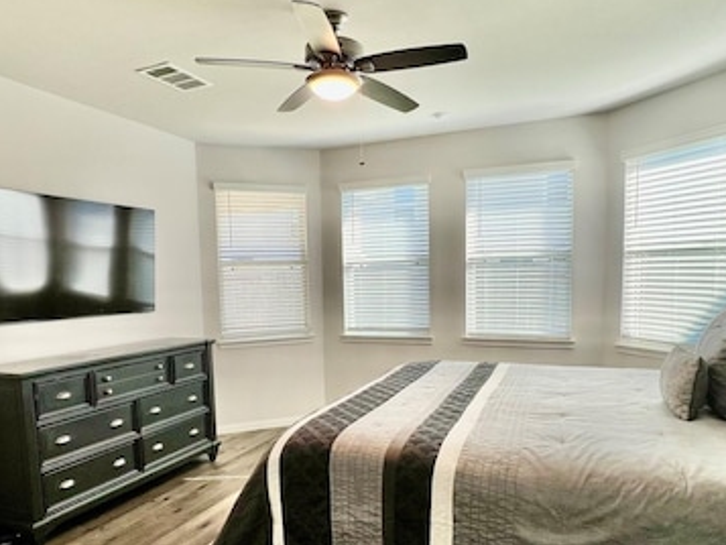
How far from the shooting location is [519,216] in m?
4.78

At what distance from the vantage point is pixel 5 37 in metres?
2.83

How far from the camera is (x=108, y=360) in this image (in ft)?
10.7

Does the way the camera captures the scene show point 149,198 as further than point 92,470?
Yes

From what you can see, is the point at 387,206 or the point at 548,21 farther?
the point at 387,206

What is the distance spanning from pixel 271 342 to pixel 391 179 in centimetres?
193

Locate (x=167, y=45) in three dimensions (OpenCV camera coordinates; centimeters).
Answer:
(-104, -118, 297)

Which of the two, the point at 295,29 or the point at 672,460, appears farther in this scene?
the point at 295,29

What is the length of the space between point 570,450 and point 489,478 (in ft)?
1.01

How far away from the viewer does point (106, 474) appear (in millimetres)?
3183

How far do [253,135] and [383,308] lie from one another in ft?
6.47

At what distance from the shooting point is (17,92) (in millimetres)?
3441

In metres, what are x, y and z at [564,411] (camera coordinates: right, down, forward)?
(0.86, 0.60, 2.26)

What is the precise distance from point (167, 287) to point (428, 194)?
247cm

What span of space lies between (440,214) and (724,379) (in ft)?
10.4

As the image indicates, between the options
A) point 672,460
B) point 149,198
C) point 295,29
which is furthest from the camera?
point 149,198

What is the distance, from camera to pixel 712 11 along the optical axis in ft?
9.25

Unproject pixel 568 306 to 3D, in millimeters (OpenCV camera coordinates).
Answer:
(1742, 309, 4592)

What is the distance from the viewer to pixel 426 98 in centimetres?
397

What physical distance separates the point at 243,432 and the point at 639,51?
14.0 ft

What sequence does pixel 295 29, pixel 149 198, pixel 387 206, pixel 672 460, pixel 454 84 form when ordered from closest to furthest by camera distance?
pixel 672 460
pixel 295 29
pixel 454 84
pixel 149 198
pixel 387 206

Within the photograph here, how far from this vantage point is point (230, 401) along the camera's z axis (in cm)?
500

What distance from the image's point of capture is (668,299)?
393cm
